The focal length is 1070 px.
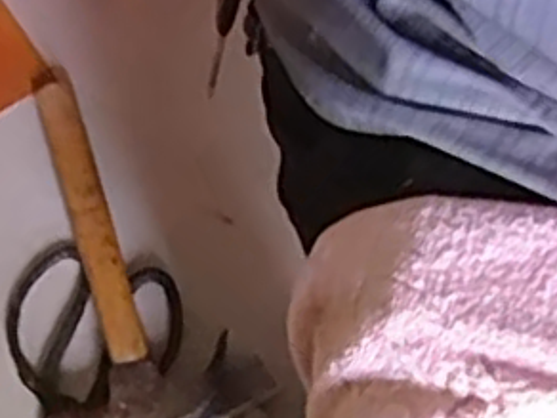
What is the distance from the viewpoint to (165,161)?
0.880 meters

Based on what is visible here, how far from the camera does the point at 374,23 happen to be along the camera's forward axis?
398 mm

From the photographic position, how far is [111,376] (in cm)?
75.2

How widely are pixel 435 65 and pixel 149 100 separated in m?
0.553

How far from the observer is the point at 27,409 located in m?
0.768

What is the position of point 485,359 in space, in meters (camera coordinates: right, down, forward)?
(0.064, 0.047, 0.338)

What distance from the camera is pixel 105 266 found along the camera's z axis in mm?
779

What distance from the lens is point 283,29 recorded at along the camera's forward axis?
443 millimetres

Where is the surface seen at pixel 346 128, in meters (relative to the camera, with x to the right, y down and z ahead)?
(0.025, -0.030, 0.402)

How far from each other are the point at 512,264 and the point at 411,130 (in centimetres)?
6.2

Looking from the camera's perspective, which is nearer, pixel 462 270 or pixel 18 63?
pixel 462 270

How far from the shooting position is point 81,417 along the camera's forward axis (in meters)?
0.741

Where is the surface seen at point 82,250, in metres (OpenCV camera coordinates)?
(-0.144, 0.031, 0.783)

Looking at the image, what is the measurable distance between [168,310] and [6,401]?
13.7 cm

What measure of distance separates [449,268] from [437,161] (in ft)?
0.145

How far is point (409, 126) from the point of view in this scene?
0.385 meters

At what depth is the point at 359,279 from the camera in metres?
0.365

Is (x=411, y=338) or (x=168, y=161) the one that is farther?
(x=168, y=161)

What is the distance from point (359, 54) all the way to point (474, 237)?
3.30 inches

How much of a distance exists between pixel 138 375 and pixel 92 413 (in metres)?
0.042
